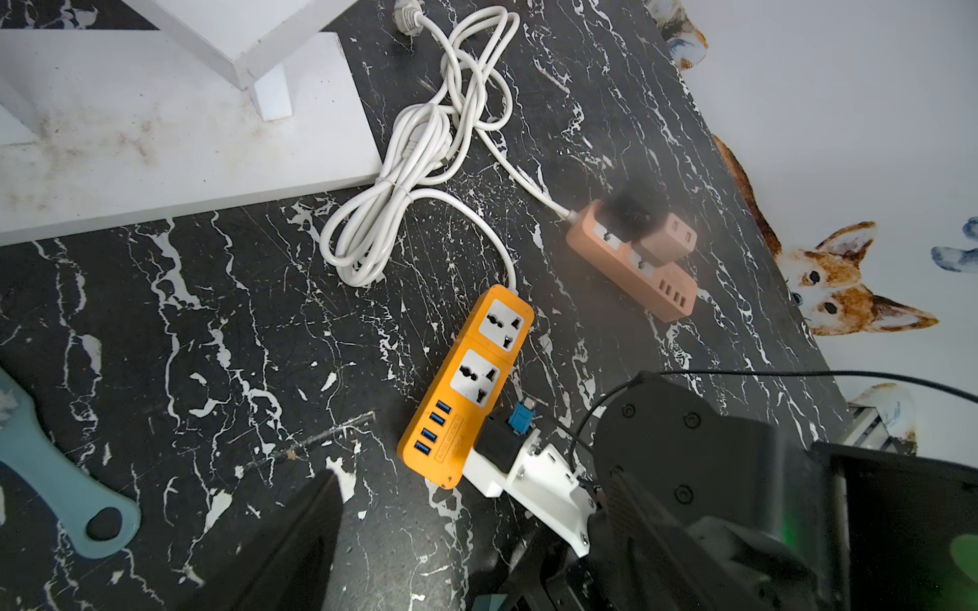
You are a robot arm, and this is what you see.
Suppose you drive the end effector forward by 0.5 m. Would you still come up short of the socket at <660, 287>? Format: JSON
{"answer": false}
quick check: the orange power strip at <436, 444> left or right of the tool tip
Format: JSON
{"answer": "left"}
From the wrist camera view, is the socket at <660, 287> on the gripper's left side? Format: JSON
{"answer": false}
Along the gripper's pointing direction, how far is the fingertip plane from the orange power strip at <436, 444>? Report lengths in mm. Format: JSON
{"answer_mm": 119}
